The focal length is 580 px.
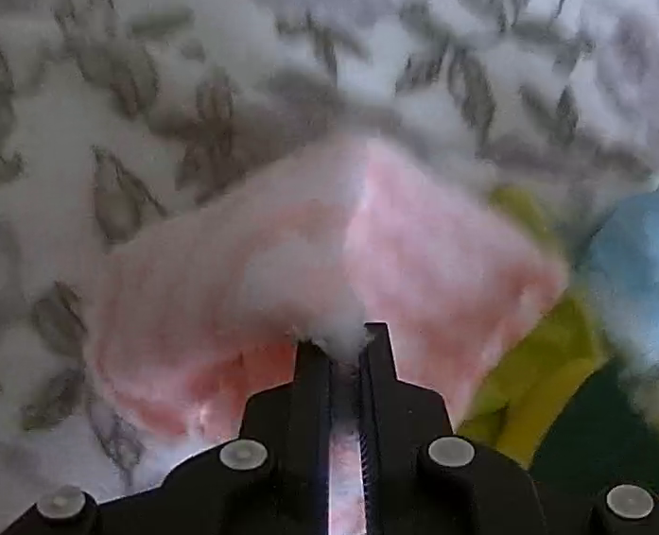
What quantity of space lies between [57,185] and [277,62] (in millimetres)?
93

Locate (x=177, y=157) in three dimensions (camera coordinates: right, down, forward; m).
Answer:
(-0.053, -0.037, 0.194)

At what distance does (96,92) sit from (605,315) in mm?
206

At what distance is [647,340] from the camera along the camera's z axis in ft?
0.69

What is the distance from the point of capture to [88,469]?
0.17 m

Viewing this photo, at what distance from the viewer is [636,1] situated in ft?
0.87

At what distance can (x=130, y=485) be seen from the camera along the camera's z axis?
0.570 ft

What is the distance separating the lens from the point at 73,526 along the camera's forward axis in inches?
2.52

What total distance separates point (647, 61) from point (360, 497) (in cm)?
26.1

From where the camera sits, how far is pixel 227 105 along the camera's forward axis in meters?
0.19

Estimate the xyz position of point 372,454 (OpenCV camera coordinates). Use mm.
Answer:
(6, 28, 85)

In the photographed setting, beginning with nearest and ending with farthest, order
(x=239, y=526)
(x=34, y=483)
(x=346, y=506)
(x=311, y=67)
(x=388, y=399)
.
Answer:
(x=239, y=526), (x=388, y=399), (x=346, y=506), (x=34, y=483), (x=311, y=67)

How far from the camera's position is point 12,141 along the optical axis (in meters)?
0.18

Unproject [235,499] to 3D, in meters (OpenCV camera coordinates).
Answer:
(-0.012, 0.031, 0.073)

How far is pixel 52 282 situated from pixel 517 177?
171 mm

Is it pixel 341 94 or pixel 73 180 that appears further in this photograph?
pixel 341 94

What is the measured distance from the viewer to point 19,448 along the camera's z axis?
6.55 inches

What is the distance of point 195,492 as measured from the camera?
2.82 inches

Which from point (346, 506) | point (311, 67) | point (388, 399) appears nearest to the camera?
point (388, 399)

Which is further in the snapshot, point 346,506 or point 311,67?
point 311,67

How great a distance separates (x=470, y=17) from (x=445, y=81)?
0.04 metres

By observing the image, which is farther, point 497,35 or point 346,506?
point 497,35

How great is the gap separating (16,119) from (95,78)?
33mm
